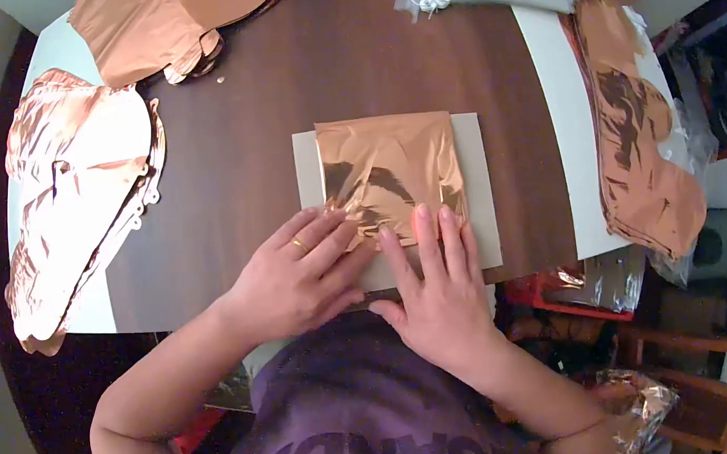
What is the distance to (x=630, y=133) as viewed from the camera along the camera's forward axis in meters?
0.325

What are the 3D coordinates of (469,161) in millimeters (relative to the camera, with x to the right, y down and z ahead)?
(106, -66, 310)

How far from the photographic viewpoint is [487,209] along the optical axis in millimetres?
313

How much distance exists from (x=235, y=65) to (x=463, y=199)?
0.291 meters

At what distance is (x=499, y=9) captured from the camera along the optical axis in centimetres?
33.4

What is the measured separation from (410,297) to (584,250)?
230 millimetres

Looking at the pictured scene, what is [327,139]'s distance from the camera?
29.8cm

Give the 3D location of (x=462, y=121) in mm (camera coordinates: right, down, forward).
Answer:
(100, -109, 309)

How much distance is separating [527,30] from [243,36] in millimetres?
359

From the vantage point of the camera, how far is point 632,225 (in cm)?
32.1

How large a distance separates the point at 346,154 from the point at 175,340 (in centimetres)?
23.2

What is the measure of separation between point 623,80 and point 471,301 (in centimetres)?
41.2

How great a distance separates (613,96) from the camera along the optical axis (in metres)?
0.329

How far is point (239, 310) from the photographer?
24.1 centimetres

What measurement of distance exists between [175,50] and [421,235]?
353 millimetres

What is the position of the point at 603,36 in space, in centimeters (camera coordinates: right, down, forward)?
(36.4, -29.4, 32.8)

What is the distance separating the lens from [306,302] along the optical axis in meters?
0.254

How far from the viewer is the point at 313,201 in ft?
0.999
